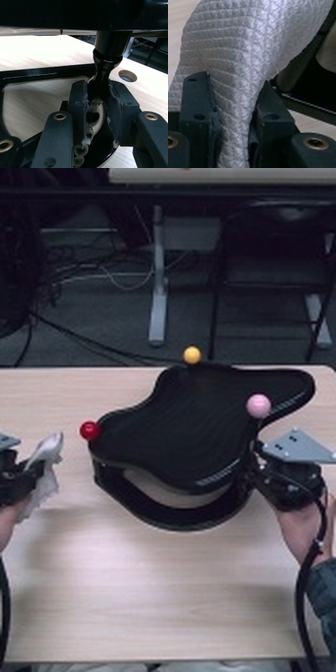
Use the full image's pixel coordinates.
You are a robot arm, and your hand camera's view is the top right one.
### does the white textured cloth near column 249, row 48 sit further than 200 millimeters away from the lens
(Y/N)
N

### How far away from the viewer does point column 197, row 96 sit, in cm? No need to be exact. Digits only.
9

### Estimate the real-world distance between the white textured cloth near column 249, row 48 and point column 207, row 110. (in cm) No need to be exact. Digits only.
2

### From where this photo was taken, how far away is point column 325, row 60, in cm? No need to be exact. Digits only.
27

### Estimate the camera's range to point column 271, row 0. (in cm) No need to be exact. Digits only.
9

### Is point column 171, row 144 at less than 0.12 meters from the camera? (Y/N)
Y

